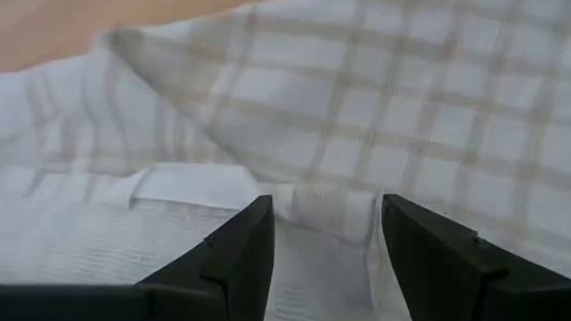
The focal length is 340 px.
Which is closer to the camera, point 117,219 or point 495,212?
point 495,212

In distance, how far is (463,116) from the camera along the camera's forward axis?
5.57 inches

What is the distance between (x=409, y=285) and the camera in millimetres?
84

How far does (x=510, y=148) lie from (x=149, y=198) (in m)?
0.153

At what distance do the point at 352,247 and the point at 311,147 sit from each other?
0.045 meters

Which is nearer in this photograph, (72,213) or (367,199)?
(367,199)

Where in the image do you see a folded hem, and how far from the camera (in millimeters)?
(318, 206), 135 millimeters

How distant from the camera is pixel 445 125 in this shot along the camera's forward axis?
0.142m

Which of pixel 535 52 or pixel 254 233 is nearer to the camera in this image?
pixel 254 233

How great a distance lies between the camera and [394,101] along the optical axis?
0.147 meters

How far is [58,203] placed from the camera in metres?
0.171

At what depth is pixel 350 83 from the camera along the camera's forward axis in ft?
0.493

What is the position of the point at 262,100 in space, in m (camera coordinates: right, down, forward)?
(-0.010, -0.027, 0.153)

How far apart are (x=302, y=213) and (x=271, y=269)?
40mm

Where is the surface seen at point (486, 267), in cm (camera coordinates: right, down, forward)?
(3.6, 1.9, 6.0)

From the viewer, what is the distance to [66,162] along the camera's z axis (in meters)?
0.178

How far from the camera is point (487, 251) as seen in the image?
6.6 cm

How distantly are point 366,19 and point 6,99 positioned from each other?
0.679 feet
